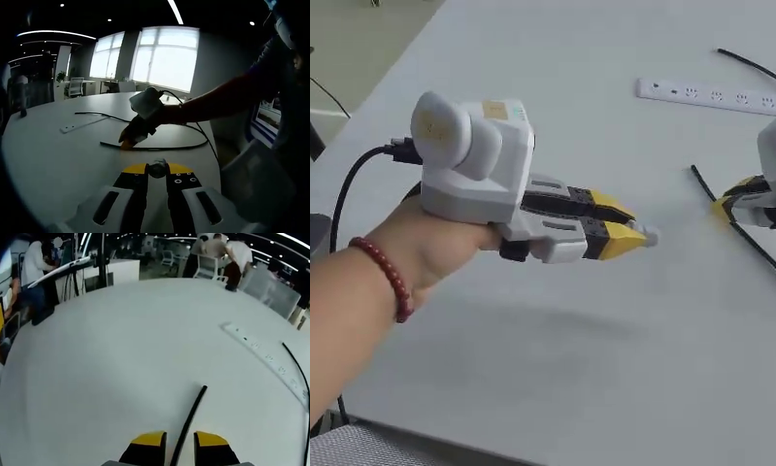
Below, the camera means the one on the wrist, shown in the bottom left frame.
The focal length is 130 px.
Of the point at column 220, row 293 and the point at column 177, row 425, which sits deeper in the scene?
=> The point at column 220, row 293
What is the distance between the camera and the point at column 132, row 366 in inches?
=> Around 7.6 inches
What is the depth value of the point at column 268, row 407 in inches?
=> Around 5.4 inches
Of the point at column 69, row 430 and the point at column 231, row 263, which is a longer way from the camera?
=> The point at column 231, row 263
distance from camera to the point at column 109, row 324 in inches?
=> Around 11.0 inches
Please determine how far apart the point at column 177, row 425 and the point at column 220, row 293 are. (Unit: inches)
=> Around 24.1 inches
